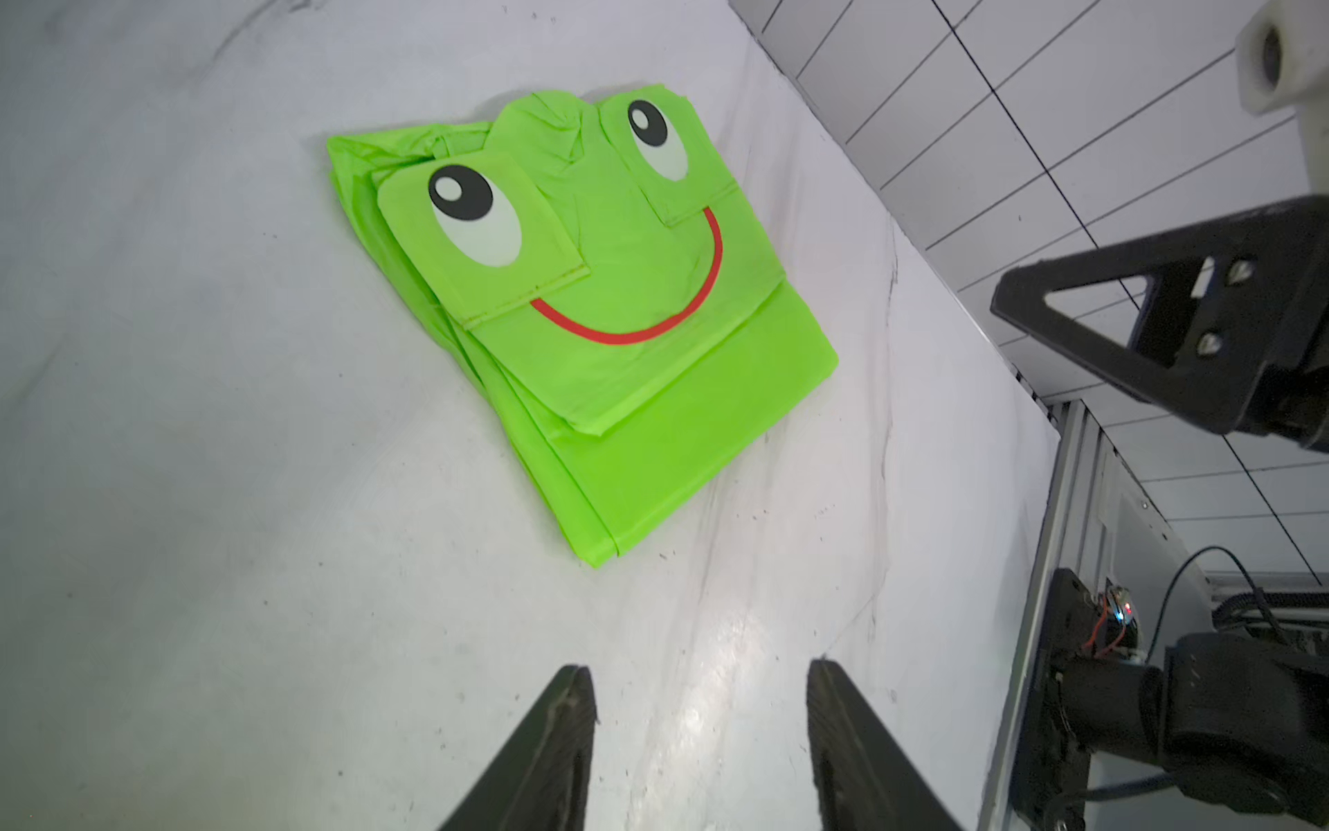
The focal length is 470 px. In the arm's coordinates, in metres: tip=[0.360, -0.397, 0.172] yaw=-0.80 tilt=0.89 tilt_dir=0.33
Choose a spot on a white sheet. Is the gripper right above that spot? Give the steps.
White sheet: pixel (297, 593)
Where the gripper would land: (536, 620)
Gap right in the picture ~ -0.094 m
Gap up in the picture ~ 0.014 m
Picture right, in the arm's axes = (cos(yaw), sin(yaw)) = (cos(-0.80), sin(-0.80)) = (0.697, -0.717)
Picture up, in the arm's axes = (-sin(yaw), cos(yaw)) = (0.717, 0.697)
Move = gap right * picture right + gap up * picture up = -0.094 * (0.697, -0.717) + 0.014 * (0.717, 0.697) = (-0.055, 0.077) m
Goal = tip + move = (0.360, -0.397) + (-0.055, 0.077) = (0.305, -0.320) m
Length of the move = sqrt((-0.055)**2 + 0.077**2) = 0.095 m
Lined up (within 0.02 m)? 0.095 >= 0.02, so no
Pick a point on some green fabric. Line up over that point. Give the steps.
Green fabric: pixel (611, 237)
Where the gripper would land: (536, 620)
Gap right in the picture ~ 0.024 m
Gap up in the picture ~ 0.200 m
Picture right, in the arm's axes = (cos(yaw), sin(yaw)) = (cos(-0.80), sin(-0.80)) = (0.697, -0.717)
Picture up, in the arm's axes = (-sin(yaw), cos(yaw)) = (0.717, 0.697)
Move = gap right * picture right + gap up * picture up = 0.024 * (0.697, -0.717) + 0.200 * (0.717, 0.697) = (0.160, 0.122) m
Goal = tip + move = (0.360, -0.397) + (0.160, 0.122) = (0.520, -0.275) m
Length of the move = sqrt(0.160**2 + 0.122**2) = 0.201 m
Lined up before the move (within 0.02 m)? 0.201 >= 0.02, so no
